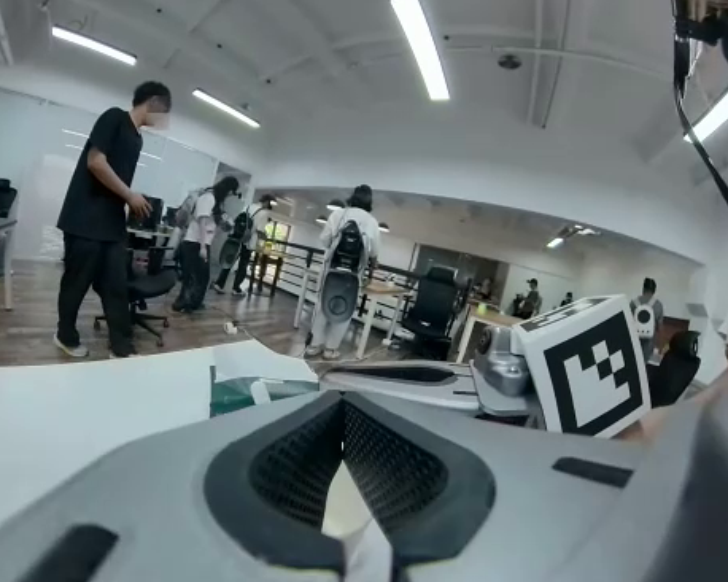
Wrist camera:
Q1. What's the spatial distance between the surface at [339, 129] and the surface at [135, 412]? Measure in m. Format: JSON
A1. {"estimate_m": 4.97}

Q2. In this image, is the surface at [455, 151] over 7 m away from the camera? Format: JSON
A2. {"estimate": false}

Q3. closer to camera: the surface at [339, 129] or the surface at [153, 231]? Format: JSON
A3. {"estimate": "surface at [153, 231]"}

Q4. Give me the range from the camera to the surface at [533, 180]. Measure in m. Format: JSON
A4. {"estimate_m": 2.82}

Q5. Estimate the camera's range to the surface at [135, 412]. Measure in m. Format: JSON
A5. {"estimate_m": 0.27}

